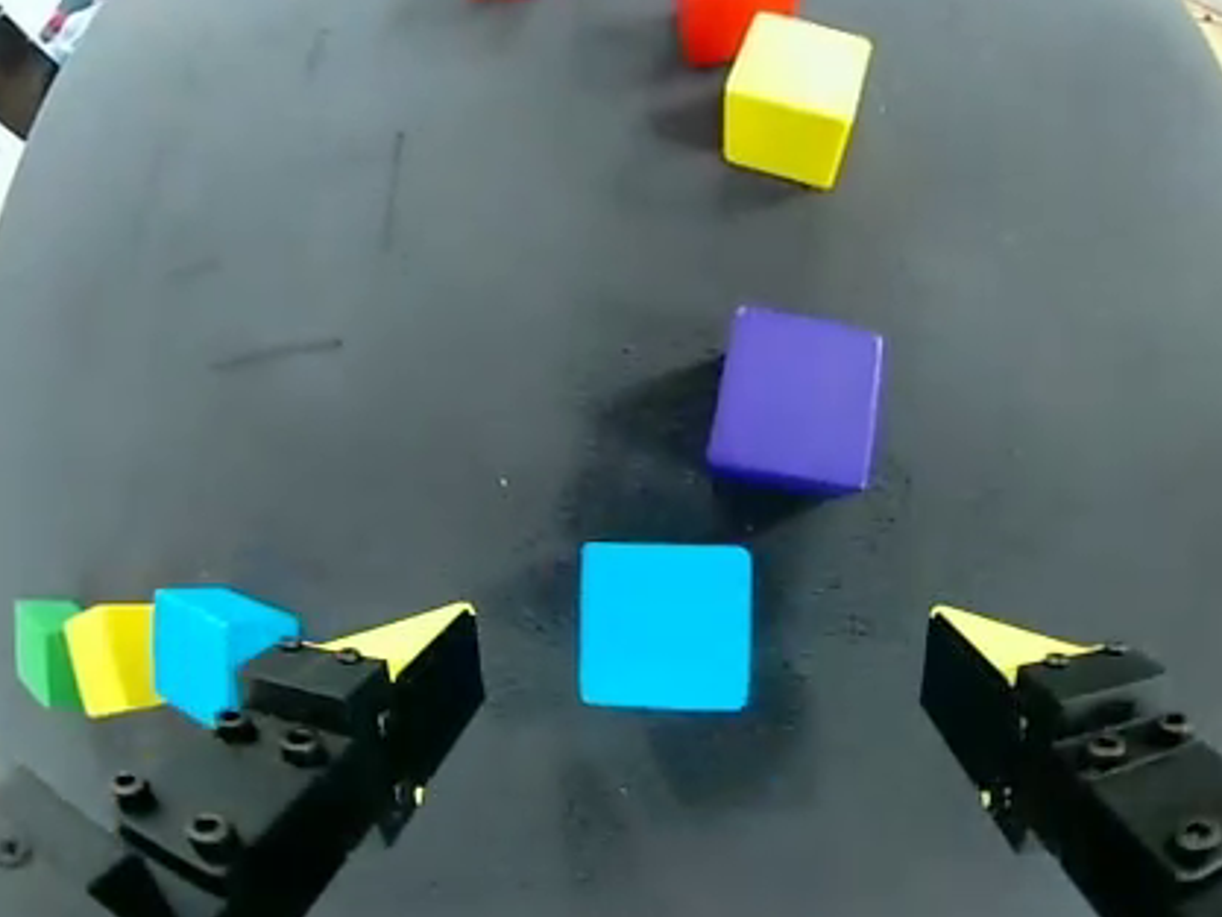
Want the purple cube seen at [798, 405] closer to the image centre? Push it from which side, right or left? -> Right
Would someone who claims the purple cube seen at [798, 405] lies right of the image centre be mistaken? -> No
